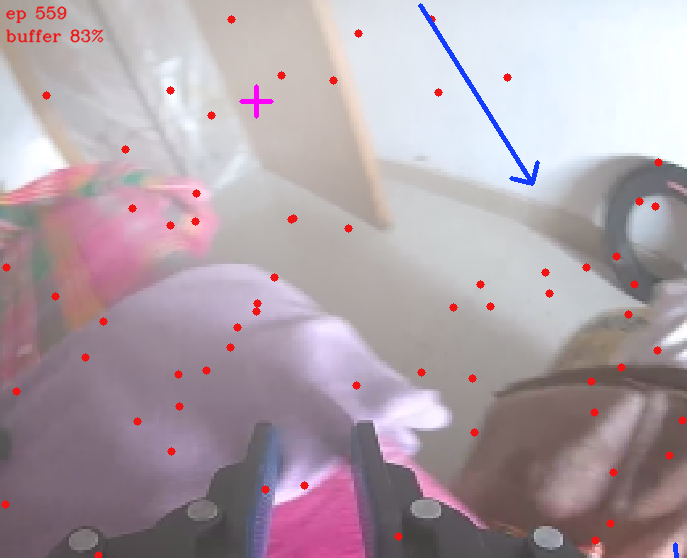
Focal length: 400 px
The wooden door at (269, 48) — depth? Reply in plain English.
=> The depth is 121.5cm.
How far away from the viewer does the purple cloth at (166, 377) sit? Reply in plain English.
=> Roughly 15.1cm from the viewpoint.
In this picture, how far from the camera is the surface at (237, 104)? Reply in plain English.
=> Looks like 180.8cm.
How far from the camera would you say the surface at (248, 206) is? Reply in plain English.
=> 180.1cm, roughly.
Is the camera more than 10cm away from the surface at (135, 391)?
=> Yes.
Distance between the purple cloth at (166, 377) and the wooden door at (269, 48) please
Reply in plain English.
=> 137.5cm or so.
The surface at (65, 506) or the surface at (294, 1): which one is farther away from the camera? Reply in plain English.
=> Looks like the surface at (294, 1).
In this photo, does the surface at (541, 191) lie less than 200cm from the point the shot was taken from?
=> Yes.
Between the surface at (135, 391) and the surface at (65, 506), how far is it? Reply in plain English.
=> Best guess: 6.0cm.
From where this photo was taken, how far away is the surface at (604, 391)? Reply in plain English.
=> I'd estimate 31.2cm.
